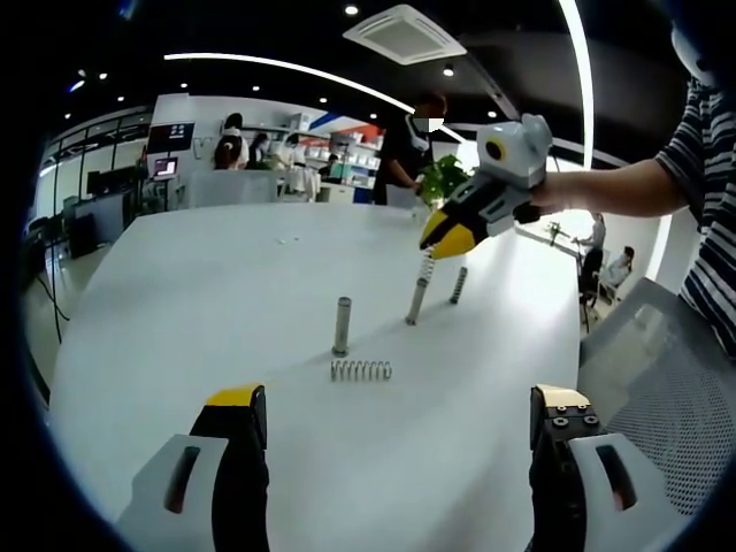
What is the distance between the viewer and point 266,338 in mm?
218

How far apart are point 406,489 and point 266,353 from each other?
0.543ft

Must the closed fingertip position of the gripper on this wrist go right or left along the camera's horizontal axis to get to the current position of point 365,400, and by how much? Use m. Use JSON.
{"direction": "left", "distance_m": 0.022}

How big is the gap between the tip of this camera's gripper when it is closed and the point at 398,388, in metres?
0.090

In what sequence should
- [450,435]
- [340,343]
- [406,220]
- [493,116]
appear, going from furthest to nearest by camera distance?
[493,116] > [406,220] > [340,343] > [450,435]

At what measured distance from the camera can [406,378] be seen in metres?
0.211

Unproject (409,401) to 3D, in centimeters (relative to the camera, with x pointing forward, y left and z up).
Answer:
(18.6, -1.9, -10.0)

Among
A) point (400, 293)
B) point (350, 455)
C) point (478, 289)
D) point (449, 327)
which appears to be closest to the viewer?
point (350, 455)

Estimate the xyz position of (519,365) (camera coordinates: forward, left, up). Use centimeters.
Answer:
(25.2, -15.9, -10.0)

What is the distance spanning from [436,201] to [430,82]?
3.648 m

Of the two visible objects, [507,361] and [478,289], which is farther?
[478,289]

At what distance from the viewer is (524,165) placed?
7.66 inches

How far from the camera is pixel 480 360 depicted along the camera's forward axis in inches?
9.95

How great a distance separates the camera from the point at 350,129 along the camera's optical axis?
4571mm

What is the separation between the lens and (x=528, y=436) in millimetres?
155

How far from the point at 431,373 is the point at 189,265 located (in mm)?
413

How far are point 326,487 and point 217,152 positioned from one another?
1653 millimetres

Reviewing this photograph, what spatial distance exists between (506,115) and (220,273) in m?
4.565

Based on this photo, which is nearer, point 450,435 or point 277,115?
point 450,435

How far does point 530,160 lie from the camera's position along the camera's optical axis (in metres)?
0.193

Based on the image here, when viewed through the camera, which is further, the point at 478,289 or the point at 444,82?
the point at 444,82

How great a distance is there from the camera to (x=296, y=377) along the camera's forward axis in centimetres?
18.4

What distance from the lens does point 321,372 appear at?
0.198 m

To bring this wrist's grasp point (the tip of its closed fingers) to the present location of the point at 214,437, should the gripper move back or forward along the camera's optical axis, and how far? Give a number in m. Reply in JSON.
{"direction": "back", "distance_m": 0.060}

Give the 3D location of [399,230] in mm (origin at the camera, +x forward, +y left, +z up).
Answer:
(843, -42, 185)

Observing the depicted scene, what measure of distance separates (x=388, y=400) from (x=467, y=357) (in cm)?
11.6

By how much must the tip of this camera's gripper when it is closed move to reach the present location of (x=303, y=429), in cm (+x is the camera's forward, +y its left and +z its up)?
(2.5, 6.3, -4.4)
